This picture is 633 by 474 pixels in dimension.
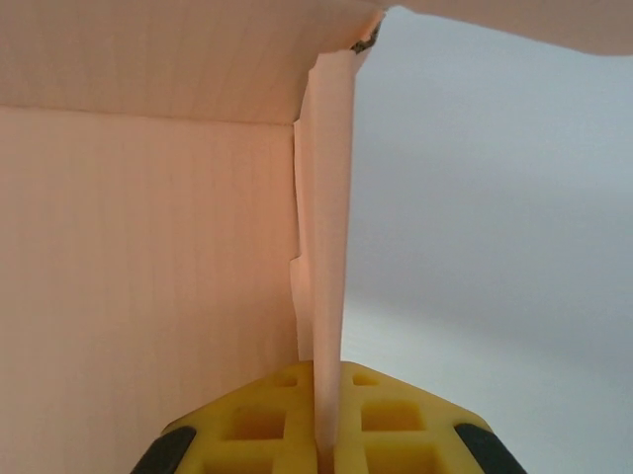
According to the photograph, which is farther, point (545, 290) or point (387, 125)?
point (387, 125)

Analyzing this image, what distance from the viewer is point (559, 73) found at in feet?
0.910

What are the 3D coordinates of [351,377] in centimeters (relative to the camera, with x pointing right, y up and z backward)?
(0.7, -3.0, -8.3)

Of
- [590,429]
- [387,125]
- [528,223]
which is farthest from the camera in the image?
[387,125]

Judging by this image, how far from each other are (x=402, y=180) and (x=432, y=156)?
0.092ft

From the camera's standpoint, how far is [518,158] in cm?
25.9

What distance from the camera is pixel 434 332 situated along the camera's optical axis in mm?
229

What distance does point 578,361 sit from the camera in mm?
215

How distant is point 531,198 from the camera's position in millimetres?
249

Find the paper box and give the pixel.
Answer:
(149, 248)

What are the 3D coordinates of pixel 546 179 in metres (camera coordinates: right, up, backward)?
(0.150, 0.038, -0.252)

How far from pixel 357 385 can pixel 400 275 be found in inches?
6.69

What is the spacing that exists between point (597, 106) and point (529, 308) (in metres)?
0.155

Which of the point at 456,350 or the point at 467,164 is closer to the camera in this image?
the point at 456,350

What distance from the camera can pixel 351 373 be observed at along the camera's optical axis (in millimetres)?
84

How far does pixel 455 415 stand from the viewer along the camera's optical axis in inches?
2.61

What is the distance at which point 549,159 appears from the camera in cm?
25.6

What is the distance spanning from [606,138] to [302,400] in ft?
0.940
